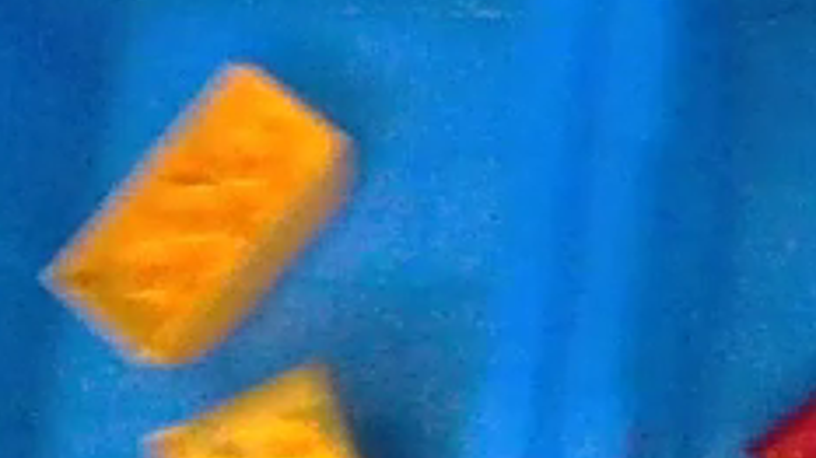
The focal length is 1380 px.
**Which half of the photo could be discarded by mistake without losing the yellow brick at pixel (204, 225), left or right?**
right

**For someone behind the camera facing the same way, is the yellow brick at pixel (204, 225) on their left-hand side?**
yes

